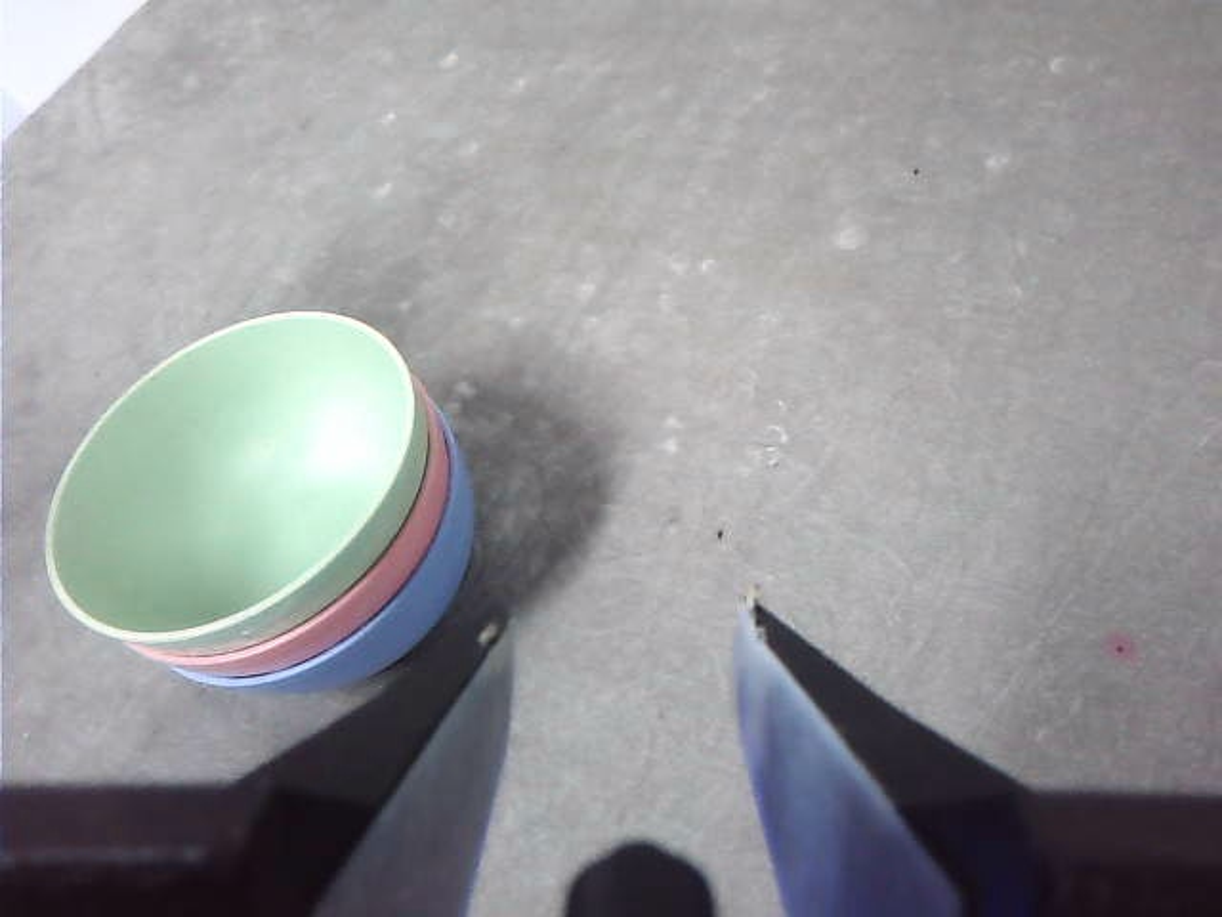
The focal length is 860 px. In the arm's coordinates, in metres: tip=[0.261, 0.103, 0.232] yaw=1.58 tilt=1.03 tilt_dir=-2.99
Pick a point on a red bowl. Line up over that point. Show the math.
Red bowl: at (384, 583)
Going straight down, the gripper lands at: (754, 898)
Gap right in the image ≈ -0.121 m
Gap up in the image ≈ 0.092 m
Image right, in the arm's axes = (cos(yaw), sin(yaw)) = (cos(1.58), sin(1.58)) = (-0.009, 1.000)
Image up, in the arm's axes = (-sin(yaw), cos(yaw)) = (-1.000, -0.009)
Move = gap right × image right + gap up × image up = -0.121 × (-0.009, 1.000) + 0.092 × (-1.000, -0.009) = (-0.091, -0.122) m
Goal = tip + move = (0.261, 0.103) + (-0.091, -0.122) = (0.170, -0.019) m
Distance to move = √((-0.091)² + (-0.122)²) = 0.152 m
Lined up already (within 0.02 m)? 0.152 ≥ 0.02, so no
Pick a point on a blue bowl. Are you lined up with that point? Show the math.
Blue bowl: at (392, 640)
Going straight down, the gripper lands at: (754, 898)
Gap right in the image ≈ -0.130 m
Gap up in the image ≈ 0.084 m
Image right, in the arm's axes = (cos(yaw), sin(yaw)) = (cos(1.58), sin(1.58)) = (-0.009, 1.000)
Image up, in the arm's axes = (-sin(yaw), cos(yaw)) = (-1.000, -0.009)
Move = gap right × image right + gap up × image up = -0.130 × (-0.009, 1.000) + 0.084 × (-1.000, -0.009) = (-0.083, -0.131) m
Goal = tip + move = (0.261, 0.103) + (-0.083, -0.131) = (0.178, -0.028) m
Distance to move = √((-0.083)² + (-0.131)²) = 0.155 m
Lined up (within 0.02 m)? 0.155 ≥ 0.02, so no
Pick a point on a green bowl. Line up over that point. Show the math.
Green bowl: at (239, 480)
Going straight down, the gripper lands at: (754, 898)
Gap right in the image ≈ -0.219 m
Gap up in the image ≈ 0.170 m
Image right, in the arm's axes = (cos(yaw), sin(yaw)) = (cos(1.58), sin(1.58)) = (-0.009, 1.000)
Image up, in the arm's axes = (-sin(yaw), cos(yaw)) = (-1.000, -0.009)
Move = gap right × image right + gap up × image up = -0.219 × (-0.009, 1.000) + 0.170 × (-1.000, -0.009) = (-0.168, -0.221) m
Goal = tip + move = (0.261, 0.103) + (-0.168, -0.221) = (0.093, -0.118) m
Distance to move = √((-0.168)² + (-0.221)²) = 0.278 m
Lined up already (within 0.02 m)? 0.278 ≥ 0.02, so no
